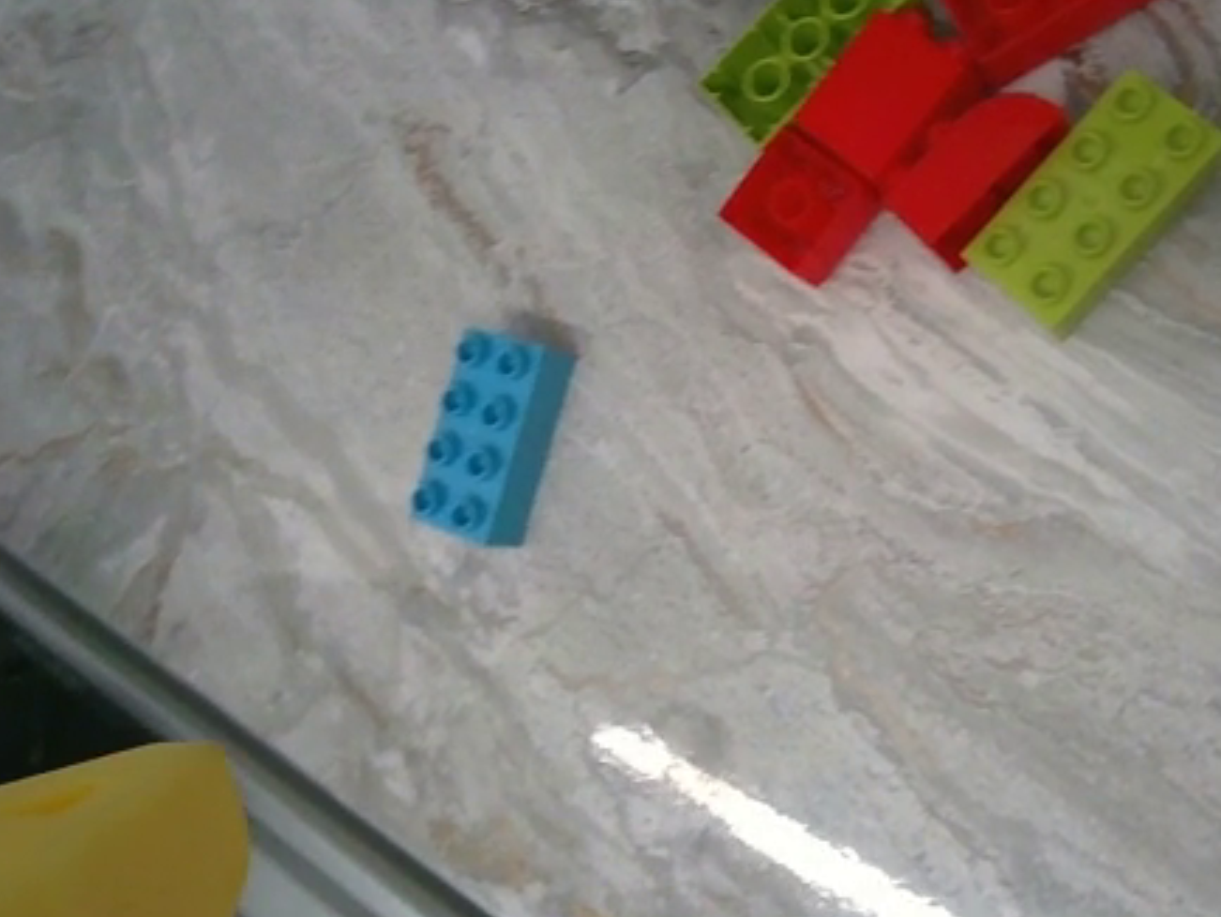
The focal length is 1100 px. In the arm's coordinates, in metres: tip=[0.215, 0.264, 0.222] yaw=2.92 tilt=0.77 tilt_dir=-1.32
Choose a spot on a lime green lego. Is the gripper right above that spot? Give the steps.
Lime green lego: at (1092, 206)
Going straight down, the gripper lands at: (1108, 671)
Error right in the picture ~ 0.009 m
Error up in the picture ~ 0.115 m
Picture right, in the arm's axes = (cos(yaw), sin(yaw)) = (cos(2.92), sin(2.92)) = (-0.976, 0.220)
Picture up, in the arm's axes = (-sin(yaw), cos(yaw)) = (-0.220, -0.976)
Move = error right * picture right + error up * picture up = 0.009 * (-0.976, 0.220) + 0.115 * (-0.220, -0.976) = (-0.034, -0.110) m
Target = tip + move = (0.215, 0.264) + (-0.034, -0.110) = (0.181, 0.154) m
Distance to move = sqrt((-0.034)**2 + (-0.110)**2) = 0.115 m
Lined up (within 0.02 m)? 0.115 >= 0.02, so no
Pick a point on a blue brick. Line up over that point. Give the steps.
Blue brick: at (504, 395)
Going straight down, the gripper lands at: (1108, 671)
Error right in the picture ~ -0.169 m
Error up in the picture ~ 0.083 m
Picture right, in the arm's axes = (cos(yaw), sin(yaw)) = (cos(2.92), sin(2.92)) = (-0.976, 0.220)
Picture up, in the arm's axes = (-sin(yaw), cos(yaw)) = (-0.220, -0.976)
Move = error right * picture right + error up * picture up = -0.169 * (-0.976, 0.220) + 0.083 * (-0.220, -0.976) = (0.147, -0.118) m
Target = tip + move = (0.215, 0.264) + (0.147, -0.118) = (0.362, 0.146) m
Distance to move = sqrt(0.147**2 + (-0.118)**2) = 0.189 m
Lined up before moving (within 0.02 m)? 0.189 >= 0.02, so no
